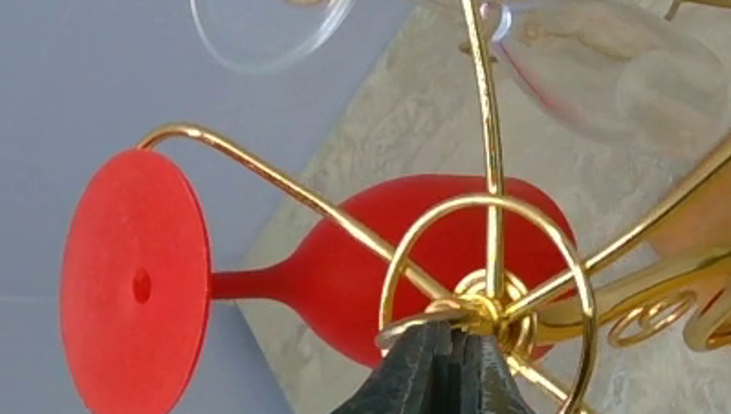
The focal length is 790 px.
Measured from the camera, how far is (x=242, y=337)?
747mm

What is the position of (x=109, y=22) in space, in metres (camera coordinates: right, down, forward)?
(-0.164, -0.120, 0.539)

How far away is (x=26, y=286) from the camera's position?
66.8 centimetres

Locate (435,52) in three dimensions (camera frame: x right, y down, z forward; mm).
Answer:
(56, -122, 616)

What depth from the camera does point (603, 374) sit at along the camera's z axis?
486 millimetres

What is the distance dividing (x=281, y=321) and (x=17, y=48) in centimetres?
31.0

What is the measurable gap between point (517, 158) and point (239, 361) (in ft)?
1.091

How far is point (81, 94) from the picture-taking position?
1.862 ft

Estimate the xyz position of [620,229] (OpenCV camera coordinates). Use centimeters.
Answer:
(16.3, 1.5, 48.5)

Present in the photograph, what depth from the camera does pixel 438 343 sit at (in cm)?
11.8

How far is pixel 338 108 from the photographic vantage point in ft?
2.245

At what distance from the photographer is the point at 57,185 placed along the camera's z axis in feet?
2.011

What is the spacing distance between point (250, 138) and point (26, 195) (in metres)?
0.165

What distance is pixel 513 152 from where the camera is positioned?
0.553 metres

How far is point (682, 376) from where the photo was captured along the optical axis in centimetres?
44.8

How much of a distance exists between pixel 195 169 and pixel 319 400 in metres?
0.216
